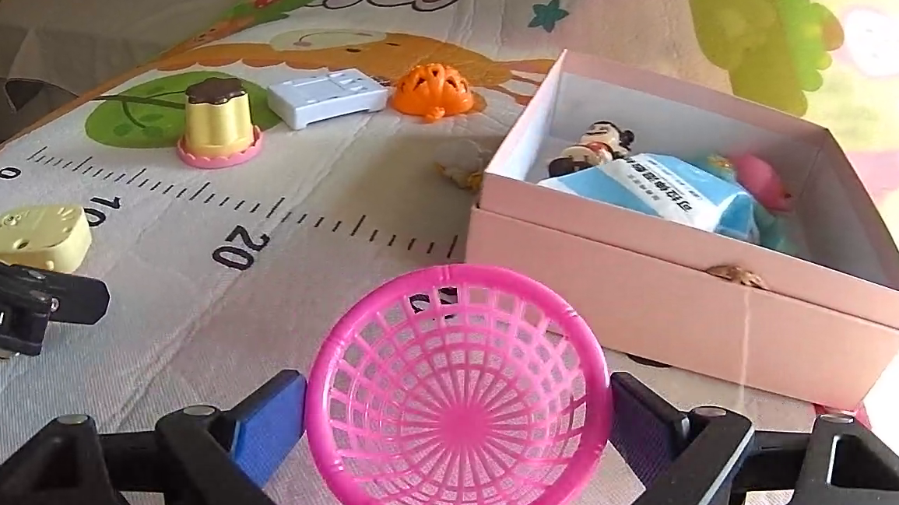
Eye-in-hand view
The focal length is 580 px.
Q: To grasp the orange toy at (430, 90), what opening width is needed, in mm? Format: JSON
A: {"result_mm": 57}
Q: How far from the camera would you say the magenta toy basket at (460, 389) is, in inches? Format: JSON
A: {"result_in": 5.3}
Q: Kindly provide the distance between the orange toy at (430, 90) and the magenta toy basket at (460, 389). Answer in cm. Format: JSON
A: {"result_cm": 31.2}
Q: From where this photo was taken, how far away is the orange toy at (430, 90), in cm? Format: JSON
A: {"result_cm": 41.1}
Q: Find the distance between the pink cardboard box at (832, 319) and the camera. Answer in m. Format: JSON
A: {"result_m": 0.198}
